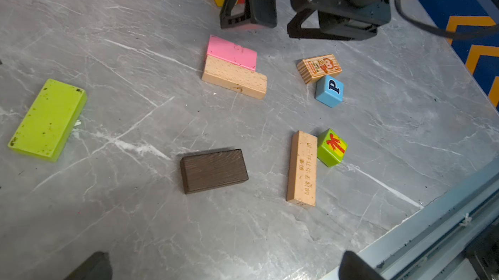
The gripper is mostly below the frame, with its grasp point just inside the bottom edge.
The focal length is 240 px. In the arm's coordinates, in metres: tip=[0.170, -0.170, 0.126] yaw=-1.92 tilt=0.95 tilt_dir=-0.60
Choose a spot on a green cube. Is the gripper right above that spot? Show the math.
Green cube: pixel (41, 136)
Going straight down, the gripper lands at: (175, 258)
Error right in the image ~ -0.112 m
Error up in the image ~ 0.082 m
Image right, in the arm's axes = (cos(yaw), sin(yaw)) = (cos(-1.92), sin(-1.92)) = (-0.342, -0.940)
Image up, in the arm's axes = (-sin(yaw), cos(yaw)) = (0.940, -0.342)
Move = error right * image right + error up * image up = -0.112 * (-0.342, -0.940) + 0.082 * (0.940, -0.342) = (0.115, 0.077) m
Target = tip + move = (0.170, -0.170) + (0.115, 0.077) = (0.285, -0.093) m
Length of the move = sqrt(0.115**2 + 0.077**2) = 0.138 m
Lined up (within 0.02 m)? 0.138 >= 0.02, so no
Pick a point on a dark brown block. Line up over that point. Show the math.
Dark brown block: pixel (216, 170)
Going straight down, the gripper lands at: (175, 258)
Error right in the image ~ 0.029 m
Error up in the image ~ 0.068 m
Image right, in the arm's axes = (cos(yaw), sin(yaw)) = (cos(-1.92), sin(-1.92)) = (-0.342, -0.940)
Image up, in the arm's axes = (-sin(yaw), cos(yaw)) = (0.940, -0.342)
Move = error right * image right + error up * image up = 0.029 * (-0.342, -0.940) + 0.068 * (0.940, -0.342) = (0.054, -0.051) m
Target = tip + move = (0.170, -0.170) + (0.054, -0.051) = (0.224, -0.221) m
Length of the move = sqrt(0.054**2 + (-0.051)**2) = 0.074 m
Lined up before moving (within 0.02 m)? 0.074 >= 0.02, so no
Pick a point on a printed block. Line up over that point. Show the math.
Printed block: pixel (331, 144)
Going straight down, the gripper lands at: (175, 258)
Error right in the image ~ 0.163 m
Error up in the image ~ 0.106 m
Image right, in the arm's axes = (cos(yaw), sin(yaw)) = (cos(-1.92), sin(-1.92)) = (-0.342, -0.940)
Image up, in the arm's axes = (-sin(yaw), cos(yaw)) = (0.940, -0.342)
Move = error right * image right + error up * image up = 0.163 * (-0.342, -0.940) + 0.106 * (0.940, -0.342) = (0.044, -0.189) m
Target = tip + move = (0.170, -0.170) + (0.044, -0.189) = (0.214, -0.359) m
Length of the move = sqrt(0.044**2 + (-0.189)**2) = 0.194 m
Lined up before moving (within 0.02 m)? 0.194 >= 0.02, so no
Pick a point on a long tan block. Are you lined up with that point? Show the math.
Long tan block: pixel (223, 74)
Going straight down, the gripper lands at: (175, 258)
Error right in the image ~ 0.036 m
Error up in the image ~ 0.171 m
Image right, in the arm's axes = (cos(yaw), sin(yaw)) = (cos(-1.92), sin(-1.92)) = (-0.342, -0.940)
Image up, in the arm's axes = (-sin(yaw), cos(yaw)) = (0.940, -0.342)
Move = error right * image right + error up * image up = 0.036 * (-0.342, -0.940) + 0.171 * (0.940, -0.342) = (0.148, -0.092) m
Target = tip + move = (0.170, -0.170) + (0.148, -0.092) = (0.318, -0.262) m
Length of the move = sqrt(0.148**2 + (-0.092)**2) = 0.174 m
Lined up (within 0.02 m)? 0.174 >= 0.02, so no
